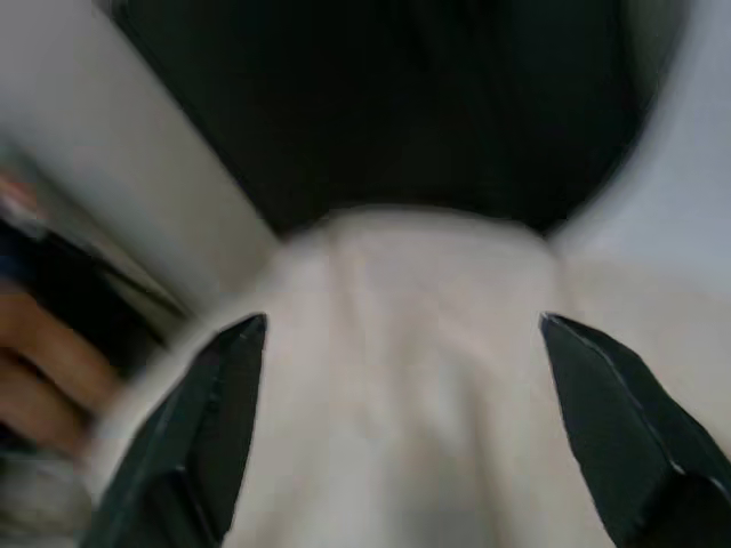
The estimated depth of the spot at <170, 496> from the camera is 0.066 meters.
From the lens, the spot at <182, 524> is about 0.070 meters away.
Relative to the camera, the spot at <174, 465> sits at a depth of 0.066 meters.
A straight line from the spot at <182, 524> to the spot at <205, 420> would be 0.015 meters long.
The spot at <30, 70> lies at roughly 0.791 meters from the camera.
